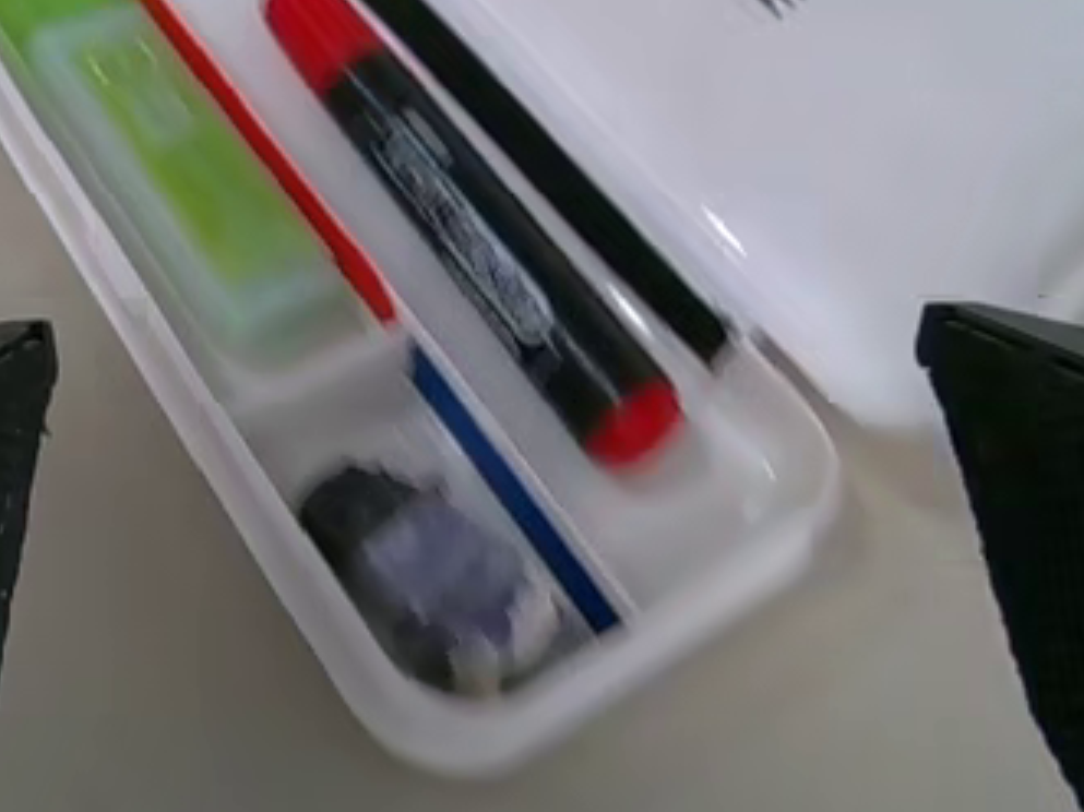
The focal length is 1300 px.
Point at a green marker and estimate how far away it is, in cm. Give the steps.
Location: (116, 90)
Opposite edges: (95, 172), (205, 90)
Apparent size = √((205 - 95)² + (172 - 90)²) = 137 px
Real size ≈ 2.6 cm
Depth = focal length · real size / apparent size = 1300 · 2.6 / 137 = 24.7 cm
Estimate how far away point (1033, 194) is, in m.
0.187
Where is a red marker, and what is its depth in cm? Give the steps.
Location: (581, 358)
Opposite edges: (430, 244), (502, 187)
Apparent size = √((502 - 430)² + (244 - 187)²) = 92 px
Real size ≈ 1.6 cm
Depth = focal length · real size / apparent size = 1300 · 1.6 / 92 = 22.6 cm
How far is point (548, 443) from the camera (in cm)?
21.7
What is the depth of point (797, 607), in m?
0.205
